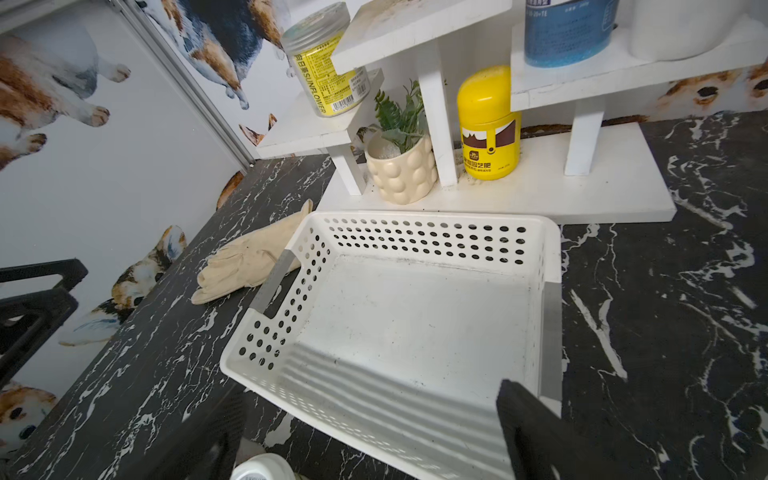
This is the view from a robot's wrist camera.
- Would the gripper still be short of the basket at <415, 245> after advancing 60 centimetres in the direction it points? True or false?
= False
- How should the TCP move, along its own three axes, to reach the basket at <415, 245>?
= Right: 5.3 centimetres, then down: 6.9 centimetres, then forward: 24.6 centimetres
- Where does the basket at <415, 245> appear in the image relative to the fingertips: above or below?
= Above
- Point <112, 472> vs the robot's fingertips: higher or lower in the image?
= Lower
